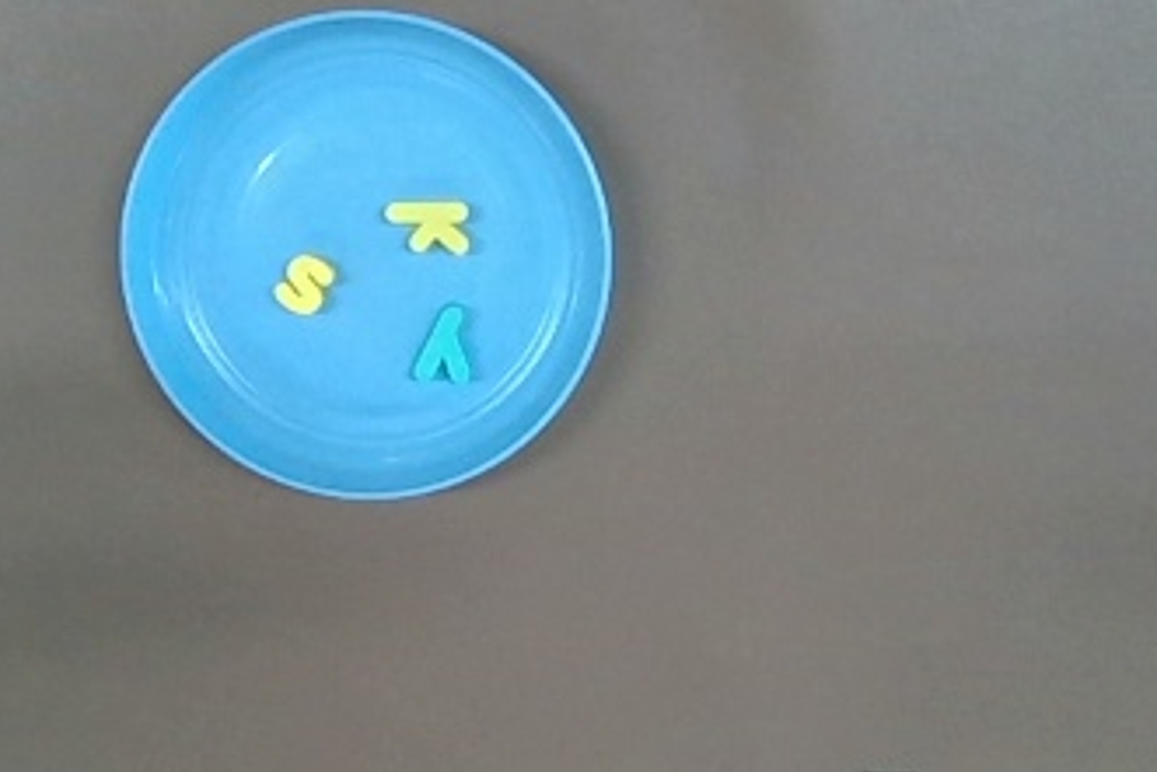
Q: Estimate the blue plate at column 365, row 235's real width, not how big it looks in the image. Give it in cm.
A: 19.7cm.
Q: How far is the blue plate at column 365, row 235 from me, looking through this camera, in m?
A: 0.565m.
